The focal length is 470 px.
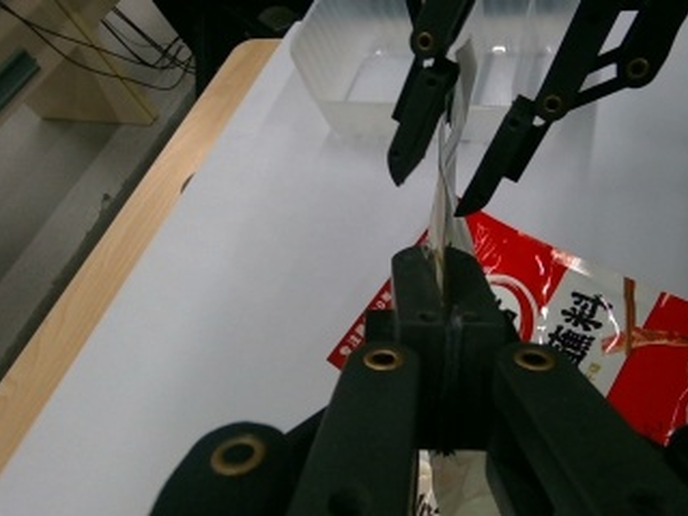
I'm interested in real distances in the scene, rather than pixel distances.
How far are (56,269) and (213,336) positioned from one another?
4.108 ft

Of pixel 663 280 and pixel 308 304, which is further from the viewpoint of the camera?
pixel 308 304

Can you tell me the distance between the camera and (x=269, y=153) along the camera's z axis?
18.62 inches

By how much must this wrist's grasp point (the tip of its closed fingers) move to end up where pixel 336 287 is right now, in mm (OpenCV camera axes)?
(-24, 15, 255)

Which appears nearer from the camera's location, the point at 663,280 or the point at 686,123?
the point at 663,280

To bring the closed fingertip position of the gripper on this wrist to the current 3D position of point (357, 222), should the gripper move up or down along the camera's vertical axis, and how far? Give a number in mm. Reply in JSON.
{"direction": "up", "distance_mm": 37}

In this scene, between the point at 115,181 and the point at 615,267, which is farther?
the point at 115,181

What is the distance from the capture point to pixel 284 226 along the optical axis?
0.417 meters

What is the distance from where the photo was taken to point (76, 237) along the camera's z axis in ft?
4.771

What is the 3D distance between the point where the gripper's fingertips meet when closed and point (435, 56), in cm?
7.7

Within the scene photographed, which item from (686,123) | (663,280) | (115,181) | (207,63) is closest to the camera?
(663,280)

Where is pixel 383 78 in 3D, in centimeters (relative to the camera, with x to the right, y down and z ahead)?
(4.2, -18.7, 48.3)

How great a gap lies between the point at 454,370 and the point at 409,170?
0.319 ft

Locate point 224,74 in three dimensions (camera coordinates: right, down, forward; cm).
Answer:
(-15.1, -23.6, 61.1)

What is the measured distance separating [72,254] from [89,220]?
0.124 m

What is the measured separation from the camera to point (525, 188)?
1.188 ft

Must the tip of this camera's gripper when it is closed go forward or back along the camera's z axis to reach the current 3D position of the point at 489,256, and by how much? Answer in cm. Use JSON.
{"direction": "forward", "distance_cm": 21.9}

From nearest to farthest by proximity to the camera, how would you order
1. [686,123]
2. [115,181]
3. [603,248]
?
[603,248], [686,123], [115,181]

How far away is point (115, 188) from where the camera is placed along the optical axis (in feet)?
5.017

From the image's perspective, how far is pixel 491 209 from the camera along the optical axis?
14.23 inches

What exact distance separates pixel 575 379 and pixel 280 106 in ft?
1.606

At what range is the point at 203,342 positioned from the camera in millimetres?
377

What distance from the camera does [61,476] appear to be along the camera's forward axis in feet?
1.160

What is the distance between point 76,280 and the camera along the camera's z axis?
0.487 meters

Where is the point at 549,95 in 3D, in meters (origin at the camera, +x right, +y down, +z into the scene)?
(0.061, -0.048, 0.133)

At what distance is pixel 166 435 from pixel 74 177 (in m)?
1.534

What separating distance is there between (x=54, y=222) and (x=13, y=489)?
135.8 cm
